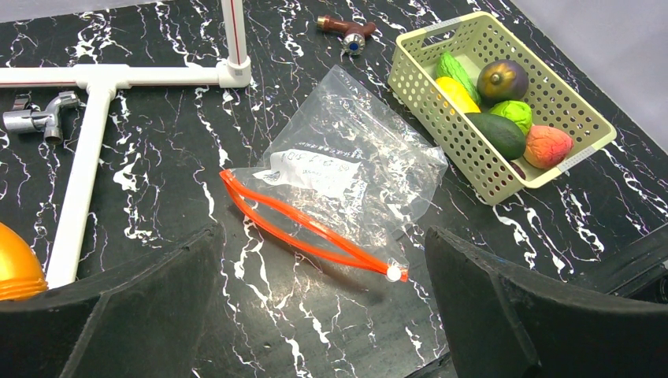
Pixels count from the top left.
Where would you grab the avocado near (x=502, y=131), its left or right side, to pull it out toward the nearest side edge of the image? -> right
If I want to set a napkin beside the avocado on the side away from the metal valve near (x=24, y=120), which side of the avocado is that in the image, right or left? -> right
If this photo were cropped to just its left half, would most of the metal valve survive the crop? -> yes
